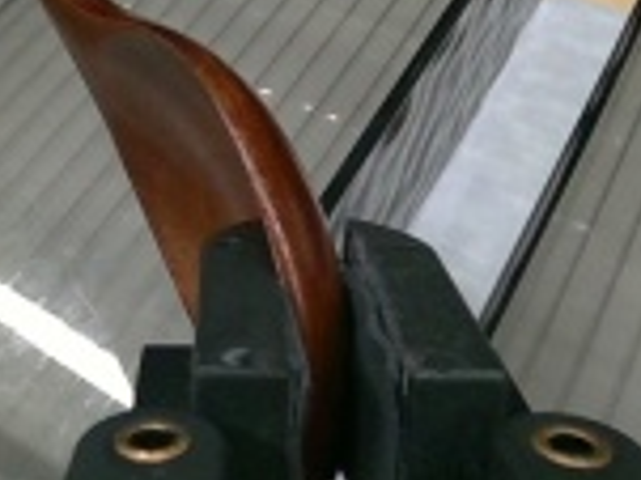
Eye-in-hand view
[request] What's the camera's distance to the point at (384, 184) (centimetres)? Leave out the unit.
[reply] 19.0
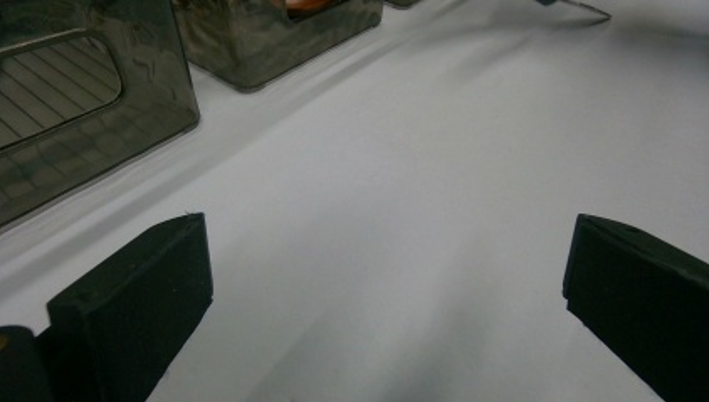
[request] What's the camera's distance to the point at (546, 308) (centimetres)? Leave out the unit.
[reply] 14.9
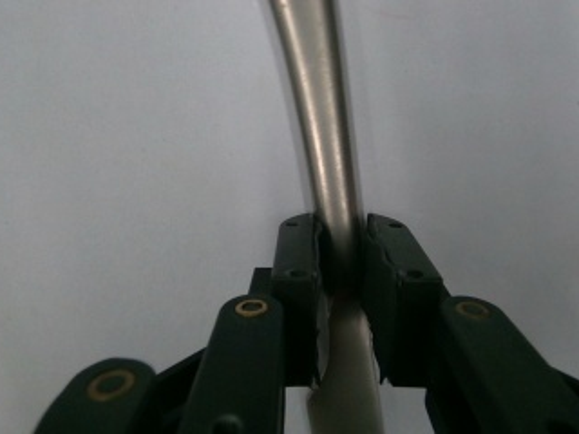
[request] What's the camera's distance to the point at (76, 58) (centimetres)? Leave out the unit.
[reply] 10.0
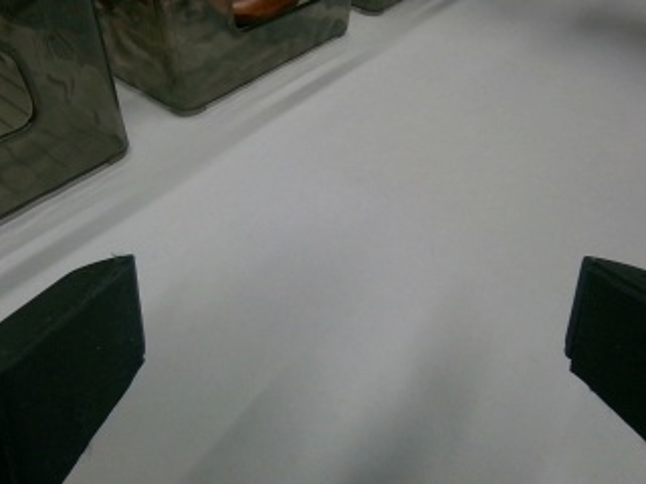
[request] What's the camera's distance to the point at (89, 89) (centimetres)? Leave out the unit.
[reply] 16.6
